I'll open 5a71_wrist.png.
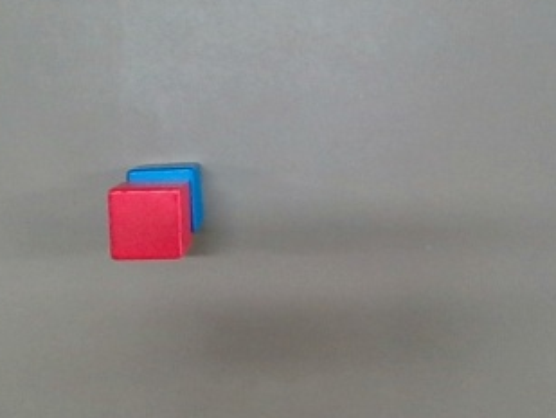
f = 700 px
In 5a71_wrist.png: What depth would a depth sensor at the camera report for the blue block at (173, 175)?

Approximately 51.4 centimeters.

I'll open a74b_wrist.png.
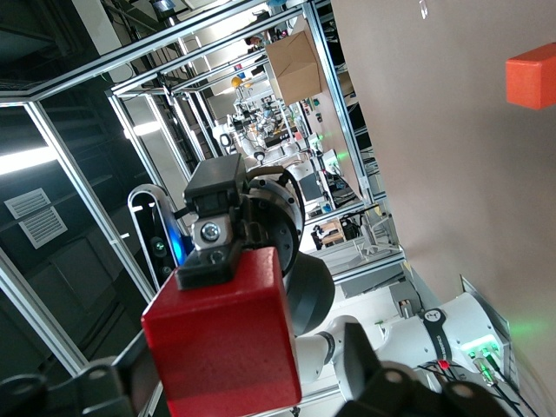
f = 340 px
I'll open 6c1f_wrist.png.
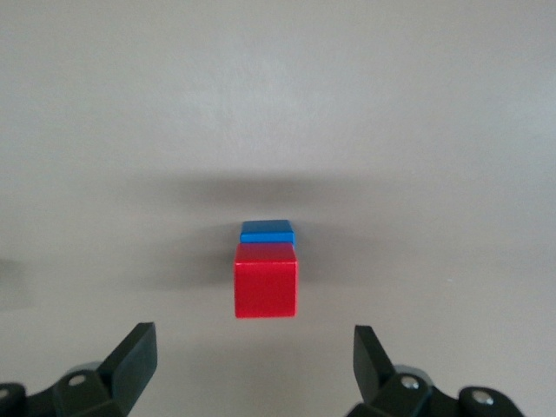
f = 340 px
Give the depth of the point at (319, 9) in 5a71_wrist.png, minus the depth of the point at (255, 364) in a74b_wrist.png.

41.1 centimeters.

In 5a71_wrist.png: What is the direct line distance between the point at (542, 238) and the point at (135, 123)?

Approximately 34.1 centimeters.

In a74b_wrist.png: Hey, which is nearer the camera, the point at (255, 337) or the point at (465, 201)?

The point at (255, 337).

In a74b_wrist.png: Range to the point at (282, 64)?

Approximately 201.3 centimeters.

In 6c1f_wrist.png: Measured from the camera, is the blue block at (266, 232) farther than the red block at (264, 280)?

Yes.

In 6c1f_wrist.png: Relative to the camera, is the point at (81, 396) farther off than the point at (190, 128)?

No.

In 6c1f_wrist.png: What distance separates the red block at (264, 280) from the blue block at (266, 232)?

Approximately 5.8 centimeters.

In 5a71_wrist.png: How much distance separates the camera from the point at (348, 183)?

Approximately 56.0 centimeters.

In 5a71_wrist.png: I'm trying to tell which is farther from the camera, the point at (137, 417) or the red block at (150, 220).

The point at (137, 417).

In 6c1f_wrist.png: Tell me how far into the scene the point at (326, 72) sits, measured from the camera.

Approximately 32.3 centimeters.

